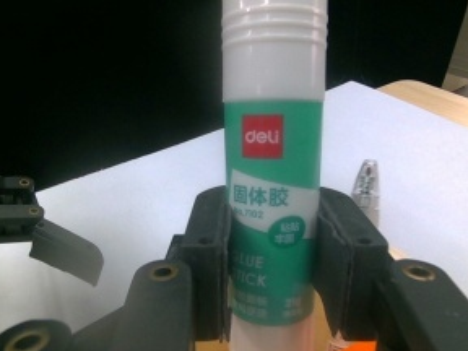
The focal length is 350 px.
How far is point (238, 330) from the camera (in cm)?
9.7
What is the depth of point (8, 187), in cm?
18.8
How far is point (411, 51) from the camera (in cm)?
111.0
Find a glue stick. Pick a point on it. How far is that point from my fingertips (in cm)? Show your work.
Where the fingertips would meet: at (267, 215), depth ≈ 11.2 cm
Glue stick: at (272, 28), depth ≈ 7.8 cm
Ahead = object depth − fingertip depth = 7.8 − 11.2 = -3.4 cm
Right of the fingertips ≈ -0.2 cm
Down from the fingertips ≈ -4.4 cm
Straight-line distance = √(ahead² + right² + down²) = √((-3.4)² + (-0.2)² + (-4.4)²) = 5.6 cm
